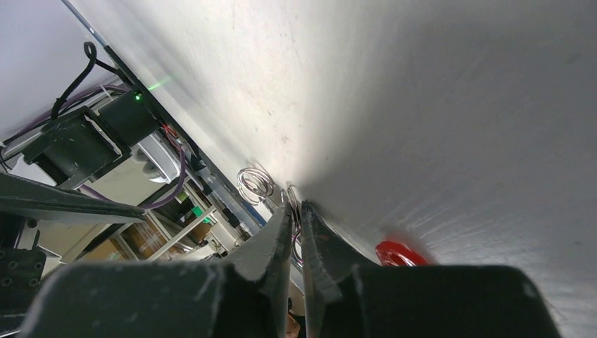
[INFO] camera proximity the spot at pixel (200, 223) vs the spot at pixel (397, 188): The spot at pixel (397, 188)
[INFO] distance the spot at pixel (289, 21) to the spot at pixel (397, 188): 4.5 cm
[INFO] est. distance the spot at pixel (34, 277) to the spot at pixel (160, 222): 266.1 cm
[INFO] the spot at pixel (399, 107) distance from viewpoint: 5.5 cm
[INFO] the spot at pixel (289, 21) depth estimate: 6.3 cm
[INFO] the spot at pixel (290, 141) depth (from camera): 11.0 cm
